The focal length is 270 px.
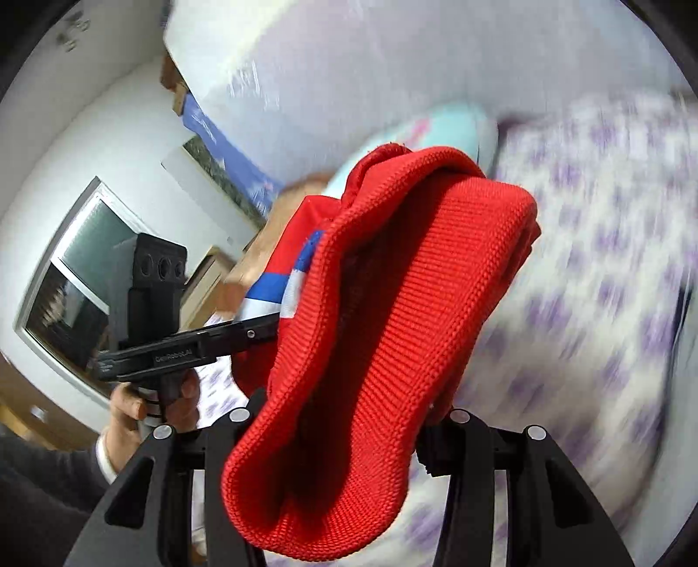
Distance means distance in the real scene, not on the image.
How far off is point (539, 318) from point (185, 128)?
1.997 metres

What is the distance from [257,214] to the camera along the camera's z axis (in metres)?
1.660

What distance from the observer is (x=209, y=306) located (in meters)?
1.541

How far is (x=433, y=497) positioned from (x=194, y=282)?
1.673 meters

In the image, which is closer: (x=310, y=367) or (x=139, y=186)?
(x=310, y=367)

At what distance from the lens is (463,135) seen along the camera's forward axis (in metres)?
0.431

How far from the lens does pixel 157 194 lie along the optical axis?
1.249 metres

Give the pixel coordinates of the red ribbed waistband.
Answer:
(392, 305)

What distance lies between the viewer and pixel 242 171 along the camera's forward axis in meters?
1.281

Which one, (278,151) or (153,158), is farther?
(153,158)

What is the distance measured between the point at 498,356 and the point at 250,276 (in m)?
0.665

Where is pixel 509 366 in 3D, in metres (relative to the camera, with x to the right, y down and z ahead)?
(0.183, 0.080, 0.265)

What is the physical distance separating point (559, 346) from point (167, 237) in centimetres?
180.5

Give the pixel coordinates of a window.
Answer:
[74,283]

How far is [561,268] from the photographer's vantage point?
27.7 centimetres

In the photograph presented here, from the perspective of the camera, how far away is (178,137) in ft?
4.084

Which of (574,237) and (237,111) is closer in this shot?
(574,237)

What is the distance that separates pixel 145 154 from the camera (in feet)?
3.741

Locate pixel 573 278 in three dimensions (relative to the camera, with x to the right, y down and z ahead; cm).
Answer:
(28.6, -2.5, 25.8)
